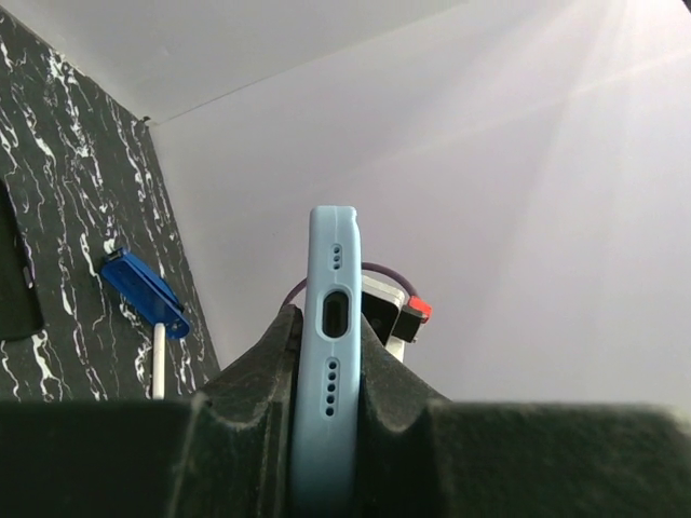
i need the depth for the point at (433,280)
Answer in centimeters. 80.1cm.
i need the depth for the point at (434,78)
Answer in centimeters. 85.1cm.
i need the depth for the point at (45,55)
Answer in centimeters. 58.1cm.
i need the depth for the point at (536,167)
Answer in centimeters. 80.6cm.
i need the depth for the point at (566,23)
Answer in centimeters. 83.7cm.
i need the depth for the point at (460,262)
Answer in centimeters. 79.9cm.
